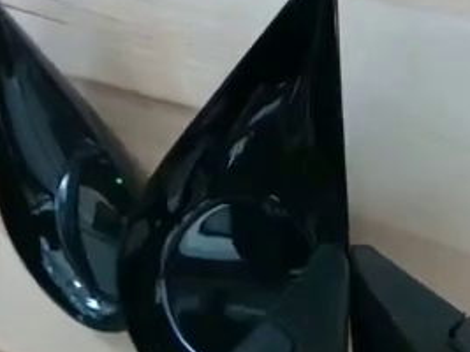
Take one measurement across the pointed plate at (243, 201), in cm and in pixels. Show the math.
Physical span ≈ 3.5 cm
Opposite edges: (192, 122), (345, 245)
Span in pixels = √((345 - 192)² + (245 - 122)²) = 196 px
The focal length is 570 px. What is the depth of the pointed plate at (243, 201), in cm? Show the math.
Distance = focal length · physical span / span in pixels = 570 · 3.5 / 196 = 10.2 cm
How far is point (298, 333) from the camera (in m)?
0.071
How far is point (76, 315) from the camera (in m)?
0.152
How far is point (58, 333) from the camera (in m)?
0.174
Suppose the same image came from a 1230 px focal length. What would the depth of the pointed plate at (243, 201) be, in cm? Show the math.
Distance = focal length · physical span / span in pixels = 1230 · 3.5 / 196 = 22.0 cm
